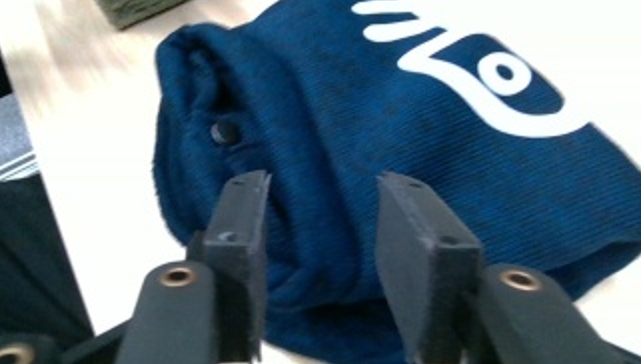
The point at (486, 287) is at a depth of 7 centimeters.
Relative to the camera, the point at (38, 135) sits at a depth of 27 centimeters.
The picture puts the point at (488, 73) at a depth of 18 centimeters.
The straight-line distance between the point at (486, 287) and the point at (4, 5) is 51 centimeters.
